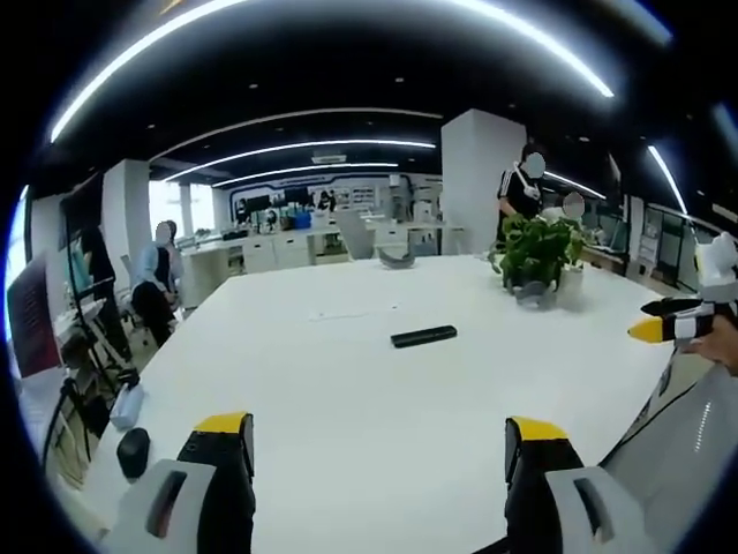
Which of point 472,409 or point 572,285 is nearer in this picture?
point 472,409

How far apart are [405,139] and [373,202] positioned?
5.426ft

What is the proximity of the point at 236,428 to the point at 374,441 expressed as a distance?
25.3 centimetres

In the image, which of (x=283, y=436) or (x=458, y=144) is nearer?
(x=283, y=436)

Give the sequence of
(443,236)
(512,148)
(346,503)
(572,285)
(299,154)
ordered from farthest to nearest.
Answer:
(299,154) > (443,236) > (512,148) > (572,285) > (346,503)

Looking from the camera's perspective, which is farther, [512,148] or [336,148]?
[336,148]

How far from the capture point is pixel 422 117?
106.34 inches

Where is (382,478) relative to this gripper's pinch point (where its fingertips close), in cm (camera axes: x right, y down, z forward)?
(0.3, 16.6, 10.5)

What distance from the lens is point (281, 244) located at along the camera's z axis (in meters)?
2.284

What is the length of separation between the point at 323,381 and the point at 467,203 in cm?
256.3

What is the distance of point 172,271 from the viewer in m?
1.323

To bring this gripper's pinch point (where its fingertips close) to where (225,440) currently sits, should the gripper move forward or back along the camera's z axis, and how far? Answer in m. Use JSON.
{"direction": "back", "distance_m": 0.054}

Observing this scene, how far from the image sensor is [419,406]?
0.341 m

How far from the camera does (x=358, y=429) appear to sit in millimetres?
303

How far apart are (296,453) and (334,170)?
5140 millimetres

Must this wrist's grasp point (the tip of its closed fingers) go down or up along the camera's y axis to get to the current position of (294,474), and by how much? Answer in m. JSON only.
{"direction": "down", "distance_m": 0.171}

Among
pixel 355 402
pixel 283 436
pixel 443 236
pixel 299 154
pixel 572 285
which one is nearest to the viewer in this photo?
pixel 283 436

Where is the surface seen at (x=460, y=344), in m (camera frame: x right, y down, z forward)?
(0.167, 0.105, 0.492)

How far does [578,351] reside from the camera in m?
0.410

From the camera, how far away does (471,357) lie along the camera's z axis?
44.8cm

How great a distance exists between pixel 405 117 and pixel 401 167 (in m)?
2.056

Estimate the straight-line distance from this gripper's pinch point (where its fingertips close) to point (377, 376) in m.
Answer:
0.305

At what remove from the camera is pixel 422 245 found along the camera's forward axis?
3066 mm

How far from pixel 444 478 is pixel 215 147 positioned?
14.760 ft

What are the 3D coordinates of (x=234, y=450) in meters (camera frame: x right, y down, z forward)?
(-0.056, 0.059, 0.066)

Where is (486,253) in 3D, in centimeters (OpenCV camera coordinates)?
(58.5, -23.2, 126.8)

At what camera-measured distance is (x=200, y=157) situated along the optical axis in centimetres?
280.5
